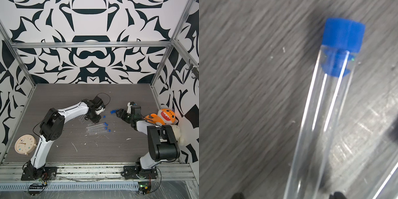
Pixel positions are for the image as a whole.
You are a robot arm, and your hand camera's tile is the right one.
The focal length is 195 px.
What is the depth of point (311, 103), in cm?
9.1
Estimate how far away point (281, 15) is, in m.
0.082
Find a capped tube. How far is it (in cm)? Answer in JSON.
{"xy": [314, 131], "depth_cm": 9.4}
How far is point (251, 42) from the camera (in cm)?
8.4
